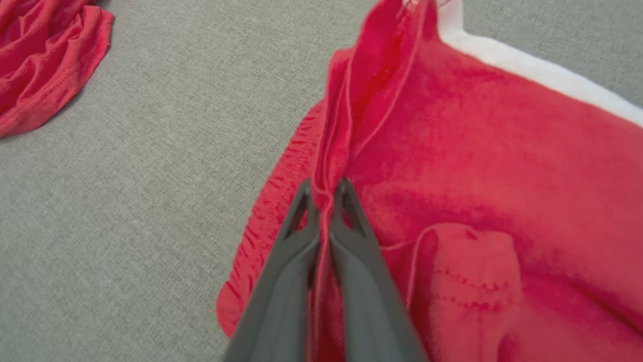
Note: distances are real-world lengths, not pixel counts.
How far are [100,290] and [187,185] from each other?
7.2 centimetres

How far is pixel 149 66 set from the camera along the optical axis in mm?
251

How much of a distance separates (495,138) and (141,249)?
18.6 centimetres

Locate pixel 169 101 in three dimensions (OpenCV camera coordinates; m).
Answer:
(-0.105, -0.055, 0.230)

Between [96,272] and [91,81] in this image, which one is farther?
[91,81]

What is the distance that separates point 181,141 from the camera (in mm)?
212

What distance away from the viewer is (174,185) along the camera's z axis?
0.199 meters

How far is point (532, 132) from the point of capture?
5.60 inches

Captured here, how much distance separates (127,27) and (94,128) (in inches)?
4.28

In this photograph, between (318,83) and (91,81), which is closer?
(318,83)

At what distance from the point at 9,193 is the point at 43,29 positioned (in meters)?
0.130

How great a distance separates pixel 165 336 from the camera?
0.166m

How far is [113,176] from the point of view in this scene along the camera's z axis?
0.697ft

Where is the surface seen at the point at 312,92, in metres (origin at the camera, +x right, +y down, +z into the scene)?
(-0.005, -0.055, 0.209)

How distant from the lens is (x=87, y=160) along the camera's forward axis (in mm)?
224

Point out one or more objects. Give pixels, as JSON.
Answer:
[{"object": "red garment", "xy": [526, 176]}]

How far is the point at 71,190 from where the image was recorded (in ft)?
0.712

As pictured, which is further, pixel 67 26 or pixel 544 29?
pixel 67 26
